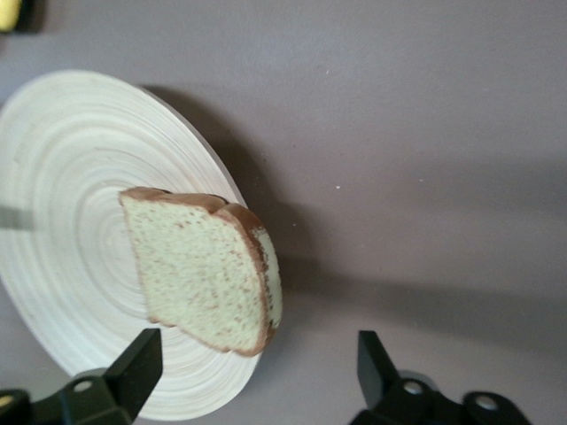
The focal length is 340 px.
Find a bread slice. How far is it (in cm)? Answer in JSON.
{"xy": [207, 261], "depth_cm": 21.1}
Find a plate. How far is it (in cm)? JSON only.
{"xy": [85, 136], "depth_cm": 25.7}
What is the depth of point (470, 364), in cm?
22.1
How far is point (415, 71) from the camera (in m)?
0.190
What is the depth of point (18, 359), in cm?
44.2
